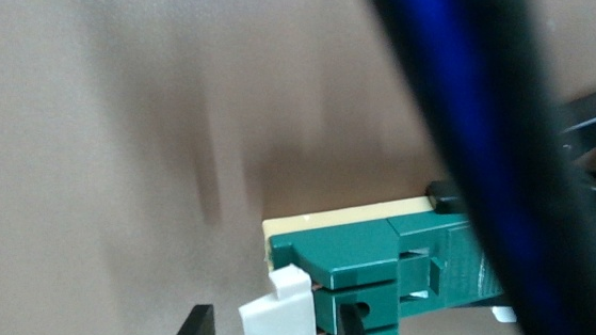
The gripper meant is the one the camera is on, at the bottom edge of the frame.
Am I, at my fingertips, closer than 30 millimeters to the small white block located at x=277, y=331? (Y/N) Y.
